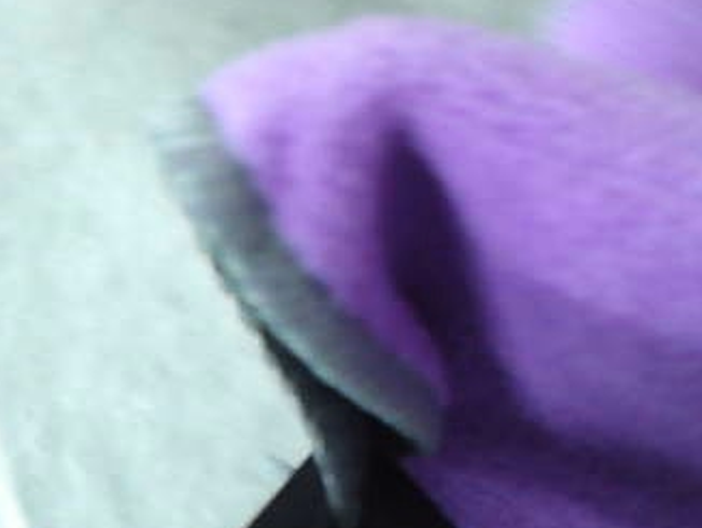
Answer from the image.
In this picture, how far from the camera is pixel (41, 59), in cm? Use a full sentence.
Seen from the camera, pixel (41, 59) lies at a depth of 39.1 cm.
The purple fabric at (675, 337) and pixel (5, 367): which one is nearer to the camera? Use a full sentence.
For the purple fabric at (675, 337) versus pixel (5, 367), closer to the camera is the purple fabric at (675, 337).
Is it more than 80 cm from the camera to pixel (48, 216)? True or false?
false
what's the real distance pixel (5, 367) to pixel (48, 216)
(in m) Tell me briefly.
The Euclidean distance from pixel (5, 367) to pixel (48, 216) measures 0.061 m.
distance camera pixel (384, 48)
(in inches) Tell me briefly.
Pixel (384, 48) lies at roughly 4.3 in from the camera.
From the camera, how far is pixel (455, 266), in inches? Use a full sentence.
From the viewpoint of this photo, pixel (455, 266) is 4.4 in away.
